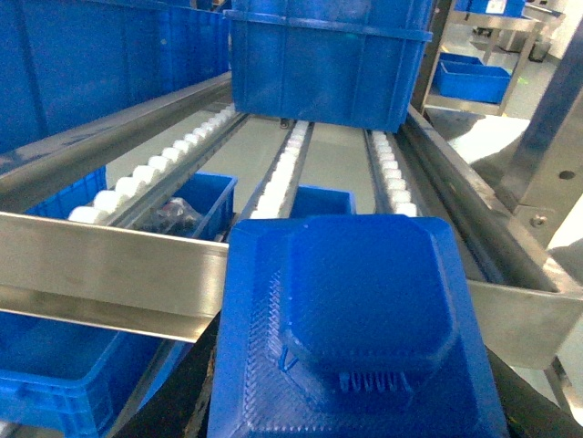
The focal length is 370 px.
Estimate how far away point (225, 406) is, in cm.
5.9
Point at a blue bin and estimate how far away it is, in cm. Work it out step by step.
Location: (331, 61)
Edges: (232, 66), (419, 66)
Size in pixels = 419 - 232 = 187 px
Real size: about 32.1 cm
Depth = focal length * real size / size in pixels = 370 * 32.1 / 187 = 63.5 cm
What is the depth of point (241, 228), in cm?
7.3
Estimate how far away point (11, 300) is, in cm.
28.8
